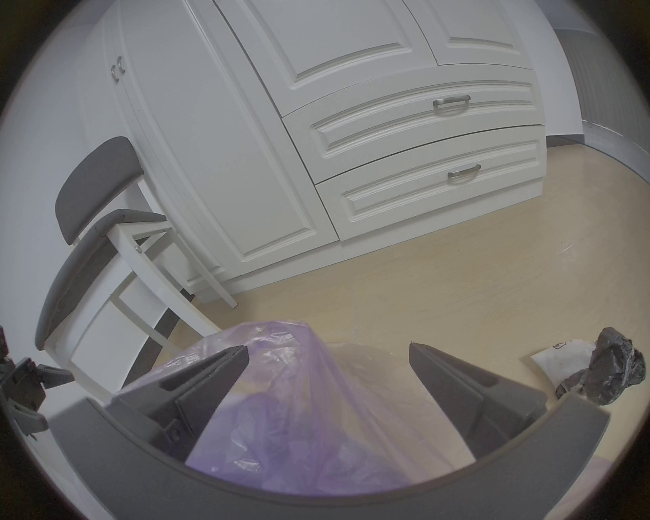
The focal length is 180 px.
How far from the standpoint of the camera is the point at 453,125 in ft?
0.978

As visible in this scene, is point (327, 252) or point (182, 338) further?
point (182, 338)

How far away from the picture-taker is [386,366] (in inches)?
11.03

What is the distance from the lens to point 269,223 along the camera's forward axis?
50.1cm

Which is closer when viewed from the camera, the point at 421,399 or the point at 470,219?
the point at 421,399

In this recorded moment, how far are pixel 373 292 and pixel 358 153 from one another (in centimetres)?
34.1

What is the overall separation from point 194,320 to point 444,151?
65.1 centimetres

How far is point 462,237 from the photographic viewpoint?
16.68 inches

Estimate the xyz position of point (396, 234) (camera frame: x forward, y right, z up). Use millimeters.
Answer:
(511, 219, 80)

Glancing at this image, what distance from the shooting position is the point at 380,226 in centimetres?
48.6

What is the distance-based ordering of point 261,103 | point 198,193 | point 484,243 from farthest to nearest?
point 198,193 > point 484,243 > point 261,103

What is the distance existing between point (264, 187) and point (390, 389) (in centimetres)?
53.0

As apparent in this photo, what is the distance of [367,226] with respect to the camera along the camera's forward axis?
19.20 inches

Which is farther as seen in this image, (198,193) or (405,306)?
(198,193)

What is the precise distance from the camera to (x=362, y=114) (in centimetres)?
31.6

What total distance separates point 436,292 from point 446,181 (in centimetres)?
29.5

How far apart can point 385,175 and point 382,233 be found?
173mm

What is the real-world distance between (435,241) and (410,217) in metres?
0.106

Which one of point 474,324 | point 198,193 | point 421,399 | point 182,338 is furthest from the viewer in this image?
point 182,338

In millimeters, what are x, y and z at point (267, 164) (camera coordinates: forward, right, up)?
(397, -143, 242)

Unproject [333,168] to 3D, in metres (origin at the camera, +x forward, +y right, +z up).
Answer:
(0.398, 0.022, 0.223)

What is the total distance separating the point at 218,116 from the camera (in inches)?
12.50

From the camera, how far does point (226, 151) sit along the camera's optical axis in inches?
14.77
